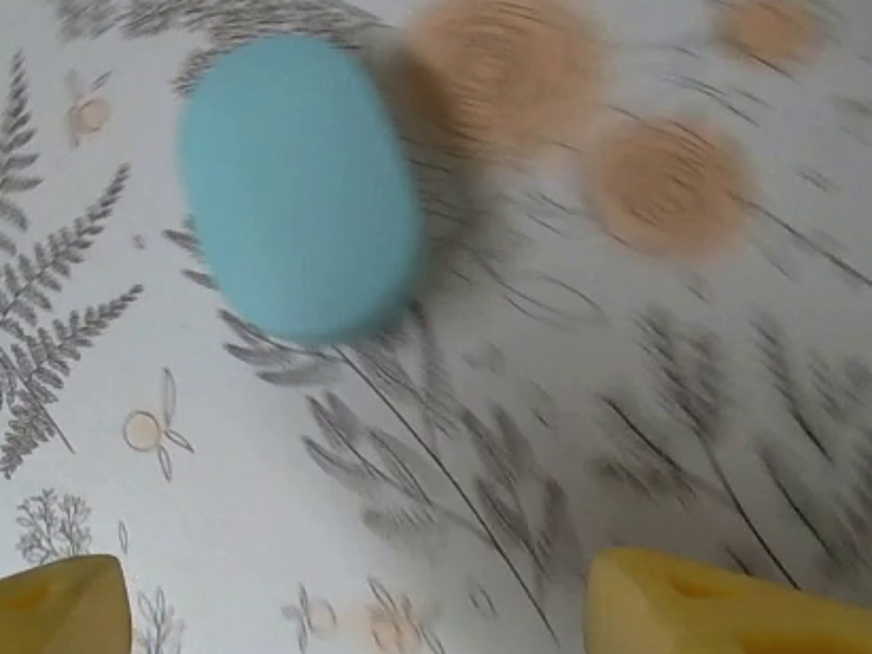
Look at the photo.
How far does the arm still need to advance before the fingertips are even with the case in cm?
Answer: 7.2 cm or so.
Is the case higher or lower than the gripper's aim point in the wrist camera, and by what distance in cm?
Answer: The case is 2.3 cm up.
